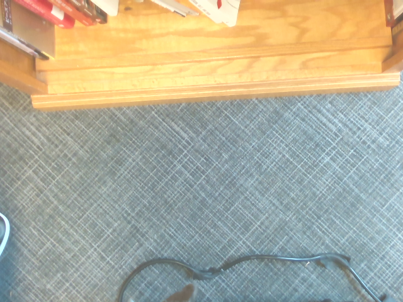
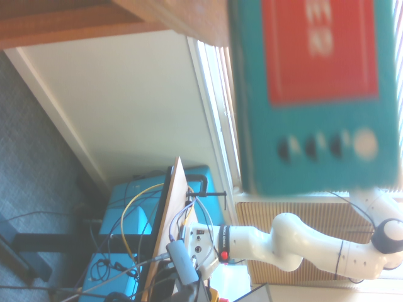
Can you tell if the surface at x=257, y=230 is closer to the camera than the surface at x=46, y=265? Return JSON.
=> {"value": true}
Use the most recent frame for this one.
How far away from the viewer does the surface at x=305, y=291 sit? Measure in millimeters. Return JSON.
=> {"value_mm": 2924}
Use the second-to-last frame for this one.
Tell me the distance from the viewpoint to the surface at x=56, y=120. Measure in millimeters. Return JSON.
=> {"value_mm": 1014}
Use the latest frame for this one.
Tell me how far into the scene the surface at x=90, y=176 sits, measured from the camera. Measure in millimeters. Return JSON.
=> {"value_mm": 2326}
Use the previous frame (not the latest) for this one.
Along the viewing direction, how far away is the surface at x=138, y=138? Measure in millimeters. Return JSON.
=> {"value_mm": 1007}
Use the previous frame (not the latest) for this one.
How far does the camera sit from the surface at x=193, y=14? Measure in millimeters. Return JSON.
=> {"value_mm": 913}
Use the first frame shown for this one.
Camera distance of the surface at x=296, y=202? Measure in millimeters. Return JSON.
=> {"value_mm": 963}
